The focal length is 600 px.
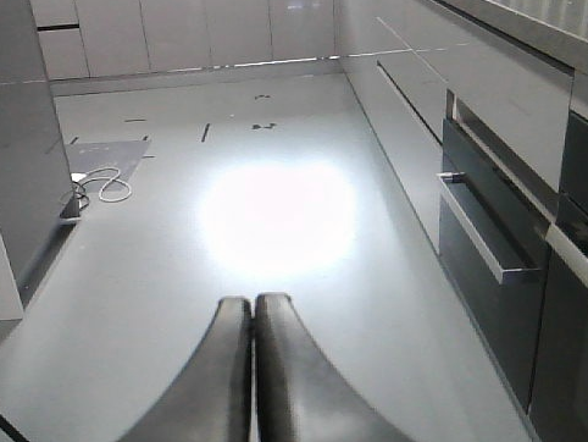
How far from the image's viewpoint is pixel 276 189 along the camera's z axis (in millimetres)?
2348

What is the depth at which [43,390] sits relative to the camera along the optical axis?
56.28 inches

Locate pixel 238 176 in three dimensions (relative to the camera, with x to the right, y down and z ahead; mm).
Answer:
(-230, -183, 2481)

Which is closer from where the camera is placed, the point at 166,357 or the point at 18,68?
the point at 166,357

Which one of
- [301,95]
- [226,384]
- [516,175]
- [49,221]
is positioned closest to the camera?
[226,384]

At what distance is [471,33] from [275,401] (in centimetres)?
122.1

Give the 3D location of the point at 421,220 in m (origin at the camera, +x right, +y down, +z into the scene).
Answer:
(0.395, -0.003, 1.921)

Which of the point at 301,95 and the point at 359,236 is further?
the point at 301,95

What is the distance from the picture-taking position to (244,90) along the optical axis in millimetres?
3607

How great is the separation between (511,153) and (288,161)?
1583 millimetres

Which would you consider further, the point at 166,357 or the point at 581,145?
the point at 166,357

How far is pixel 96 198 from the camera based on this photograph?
2.376 m

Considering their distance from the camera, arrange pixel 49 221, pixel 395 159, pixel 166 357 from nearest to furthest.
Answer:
1. pixel 166 357
2. pixel 49 221
3. pixel 395 159

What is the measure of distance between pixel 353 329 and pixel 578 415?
68.1 cm

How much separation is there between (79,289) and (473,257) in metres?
1.126

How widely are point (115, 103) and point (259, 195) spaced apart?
1.690m

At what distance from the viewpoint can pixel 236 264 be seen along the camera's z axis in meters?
1.881

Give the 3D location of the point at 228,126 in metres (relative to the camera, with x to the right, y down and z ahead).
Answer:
(-0.334, -0.483, 3.050)

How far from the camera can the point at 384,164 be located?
8.184ft

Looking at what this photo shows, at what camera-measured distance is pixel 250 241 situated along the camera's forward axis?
2.003 meters

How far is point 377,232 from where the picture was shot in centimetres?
200.4

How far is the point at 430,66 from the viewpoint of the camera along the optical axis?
1561 millimetres

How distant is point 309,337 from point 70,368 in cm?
154.0
